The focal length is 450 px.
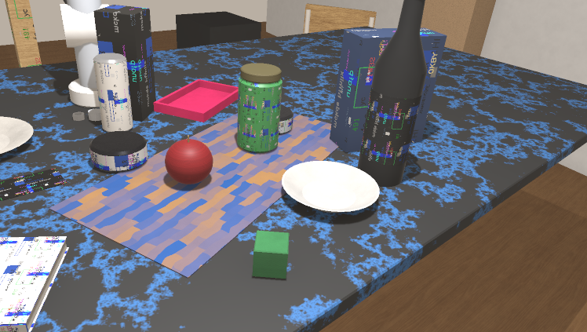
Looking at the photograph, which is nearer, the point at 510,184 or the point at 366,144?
the point at 366,144

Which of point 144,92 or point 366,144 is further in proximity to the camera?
point 144,92

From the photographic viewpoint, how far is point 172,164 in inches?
25.24

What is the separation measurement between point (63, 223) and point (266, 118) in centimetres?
34.3

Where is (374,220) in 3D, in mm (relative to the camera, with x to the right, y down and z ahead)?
(115, 77, 636)

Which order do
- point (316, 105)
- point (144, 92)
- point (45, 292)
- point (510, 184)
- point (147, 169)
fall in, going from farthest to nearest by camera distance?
point (316, 105) > point (144, 92) > point (510, 184) > point (147, 169) > point (45, 292)

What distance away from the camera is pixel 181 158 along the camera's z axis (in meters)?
0.637

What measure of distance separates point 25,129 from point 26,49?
65.34 inches

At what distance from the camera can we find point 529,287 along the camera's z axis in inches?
74.67

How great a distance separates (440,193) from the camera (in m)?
0.717

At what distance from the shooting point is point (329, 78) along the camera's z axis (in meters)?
1.205

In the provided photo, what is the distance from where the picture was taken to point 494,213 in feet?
7.836

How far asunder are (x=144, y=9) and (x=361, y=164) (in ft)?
1.602

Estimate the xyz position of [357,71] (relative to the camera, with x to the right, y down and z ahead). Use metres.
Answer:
(0.106, -0.156, 0.745)

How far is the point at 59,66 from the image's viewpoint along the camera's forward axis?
3.653 ft

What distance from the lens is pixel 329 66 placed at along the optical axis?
51.62 inches

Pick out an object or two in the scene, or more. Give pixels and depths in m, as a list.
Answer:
- box [135,46]: 0.796 m
- bottle [395,95]: 0.648 m
- can [113,92]: 0.770 m
- card [27,184]: 0.642 m

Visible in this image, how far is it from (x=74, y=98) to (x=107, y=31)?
0.188m
